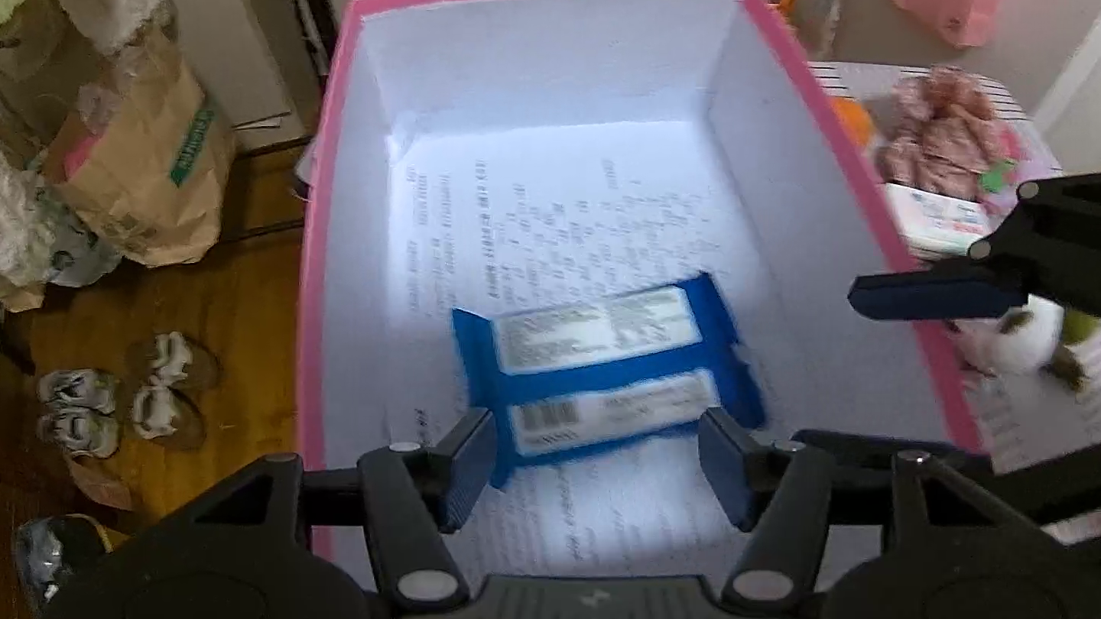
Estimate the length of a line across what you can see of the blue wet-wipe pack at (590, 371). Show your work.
Physical size ≈ 12.3 cm
Opposite edges: (469, 400), (738, 338)
Size in pixels = sqrt((738 - 469)^2 + (400 - 338)^2) = 276 px
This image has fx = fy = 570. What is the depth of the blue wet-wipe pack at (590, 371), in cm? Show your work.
Depth = focal length * physical size / size in pixels = 570 * 12.3 / 276 = 25.4 cm
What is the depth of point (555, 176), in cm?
31.4
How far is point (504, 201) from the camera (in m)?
0.304
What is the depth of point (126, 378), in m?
0.842
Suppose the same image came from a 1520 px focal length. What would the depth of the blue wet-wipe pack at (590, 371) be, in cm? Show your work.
Depth = focal length * physical size / size in pixels = 1520 * 12.3 / 276 = 67.7 cm
